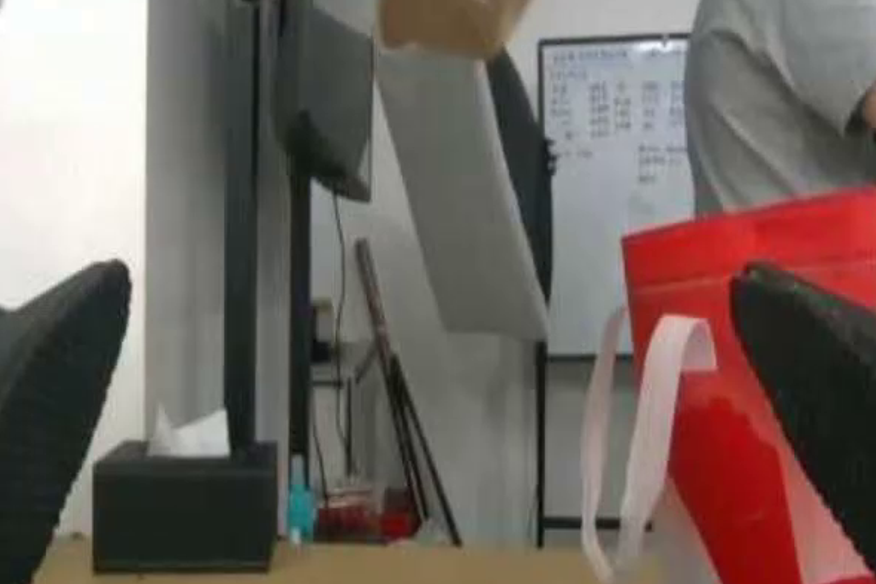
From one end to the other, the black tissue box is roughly 20.8 cm.
